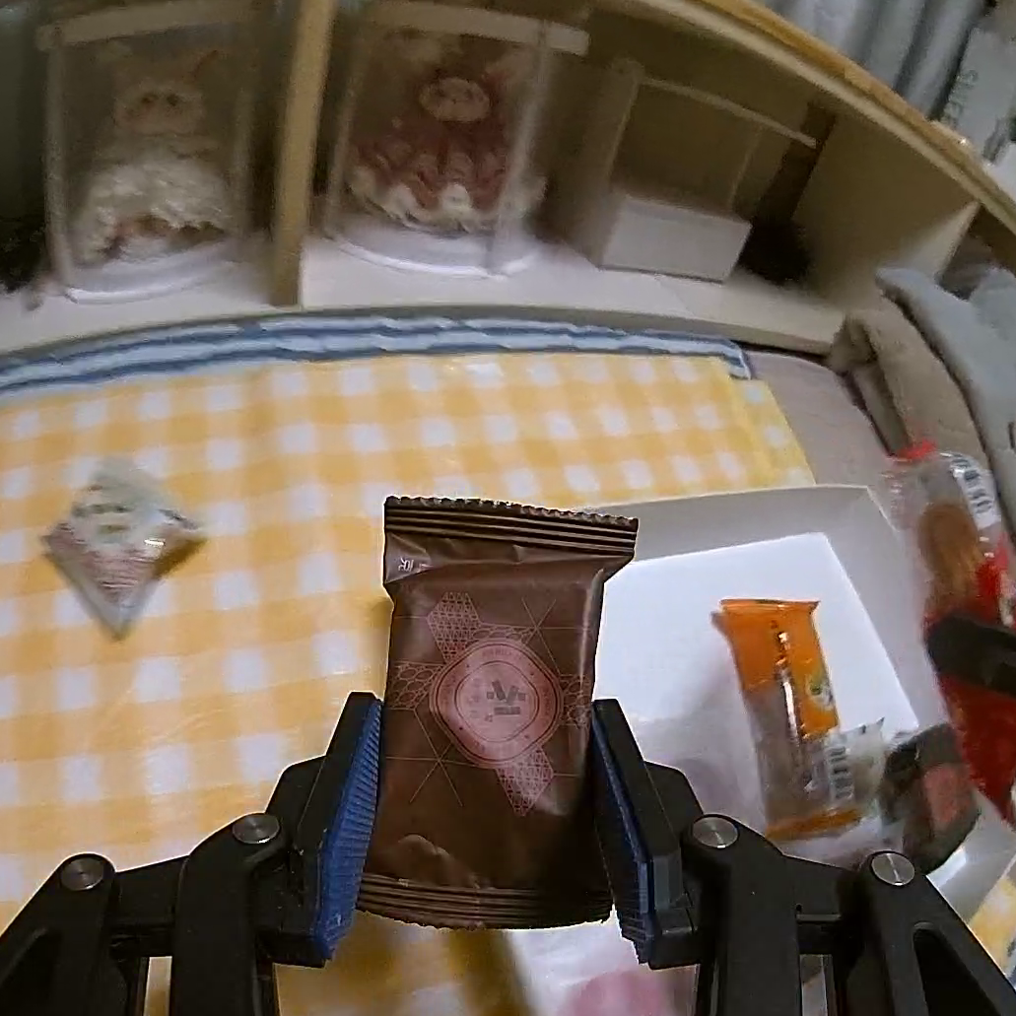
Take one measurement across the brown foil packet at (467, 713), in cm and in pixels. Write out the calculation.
True size ≈ 3.7 cm
Opposite edges: (384, 708), (588, 722)
Size in pixels = √((588 − 384)² + (722 − 708)²) = 204 px
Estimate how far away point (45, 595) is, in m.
0.230
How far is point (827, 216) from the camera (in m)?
0.652
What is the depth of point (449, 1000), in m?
0.195
